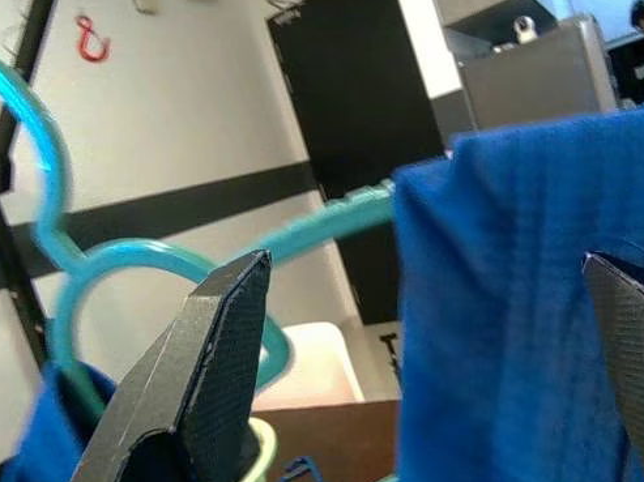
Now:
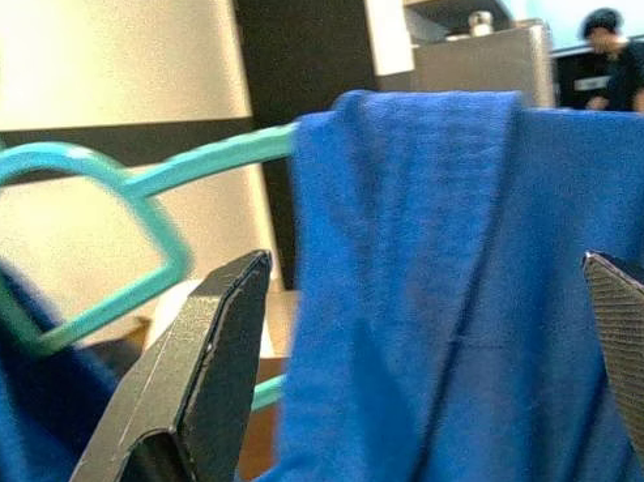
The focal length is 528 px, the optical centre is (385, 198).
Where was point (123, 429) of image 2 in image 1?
on the gripper
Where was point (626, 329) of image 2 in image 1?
on the gripper
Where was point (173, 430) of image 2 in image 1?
on the gripper
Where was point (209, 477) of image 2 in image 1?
on the gripper
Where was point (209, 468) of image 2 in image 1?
on the gripper
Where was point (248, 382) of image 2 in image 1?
on the gripper
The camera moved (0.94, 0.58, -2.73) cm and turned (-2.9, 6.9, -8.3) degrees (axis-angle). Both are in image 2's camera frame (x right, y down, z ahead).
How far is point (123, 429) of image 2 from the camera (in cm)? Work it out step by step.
In image 1: it moves with the camera, so can't triangulate
Estimated depth ~ 6.7 cm
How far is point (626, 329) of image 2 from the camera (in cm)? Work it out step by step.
In image 1: it moves with the camera, so can't triangulate
Estimated depth ~ 9.4 cm
